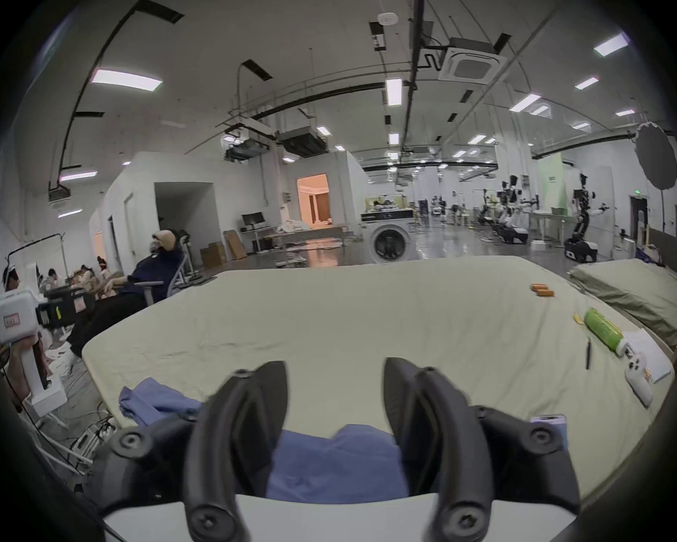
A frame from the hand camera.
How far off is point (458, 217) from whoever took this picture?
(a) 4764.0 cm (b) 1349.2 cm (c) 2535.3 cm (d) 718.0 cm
d
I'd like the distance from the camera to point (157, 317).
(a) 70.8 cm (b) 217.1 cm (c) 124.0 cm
a
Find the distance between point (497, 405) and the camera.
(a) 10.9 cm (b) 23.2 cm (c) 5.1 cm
b
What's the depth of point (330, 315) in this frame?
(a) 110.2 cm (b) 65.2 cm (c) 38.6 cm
b
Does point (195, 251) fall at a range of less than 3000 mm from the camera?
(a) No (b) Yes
a
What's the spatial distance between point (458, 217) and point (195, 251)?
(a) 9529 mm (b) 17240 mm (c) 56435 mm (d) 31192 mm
a
